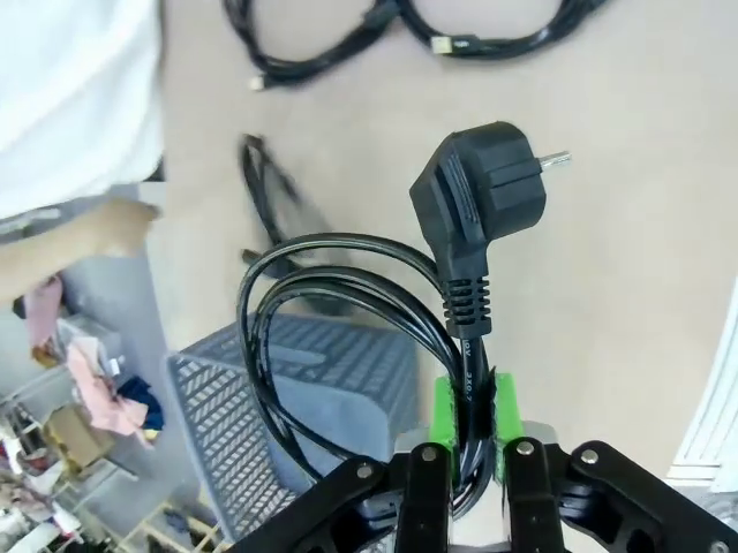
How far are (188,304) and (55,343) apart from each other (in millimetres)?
2328

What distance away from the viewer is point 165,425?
2.116m

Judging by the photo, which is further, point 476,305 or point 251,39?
point 251,39

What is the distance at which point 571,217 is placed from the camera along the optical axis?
1.010ft

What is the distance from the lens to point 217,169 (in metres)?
0.411

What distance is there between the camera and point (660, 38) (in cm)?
23.1

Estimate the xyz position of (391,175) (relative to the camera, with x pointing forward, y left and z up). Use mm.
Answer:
(351, -19, 92)

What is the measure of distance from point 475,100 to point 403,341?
8.57 inches

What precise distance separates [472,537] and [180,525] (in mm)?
2668

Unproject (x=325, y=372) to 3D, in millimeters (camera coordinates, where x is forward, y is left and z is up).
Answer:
(319, 34, -70)

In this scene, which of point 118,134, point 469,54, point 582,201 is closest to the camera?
point 469,54

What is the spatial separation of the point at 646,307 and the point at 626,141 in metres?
0.141

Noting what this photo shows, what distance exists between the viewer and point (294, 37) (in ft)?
1.099

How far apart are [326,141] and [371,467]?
0.316 metres

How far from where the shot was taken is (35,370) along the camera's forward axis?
2368 millimetres

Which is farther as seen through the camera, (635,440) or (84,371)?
(84,371)

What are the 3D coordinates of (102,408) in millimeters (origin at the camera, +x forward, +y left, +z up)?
(1983, 1533, -723)

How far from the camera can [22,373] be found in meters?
2.537

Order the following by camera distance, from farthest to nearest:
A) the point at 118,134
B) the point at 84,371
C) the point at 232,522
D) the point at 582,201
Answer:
the point at 84,371 → the point at 232,522 → the point at 118,134 → the point at 582,201

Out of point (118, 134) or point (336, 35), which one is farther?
point (118, 134)

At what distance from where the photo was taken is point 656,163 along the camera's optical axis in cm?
26.7

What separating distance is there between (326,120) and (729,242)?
374 millimetres

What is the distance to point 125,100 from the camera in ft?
1.249
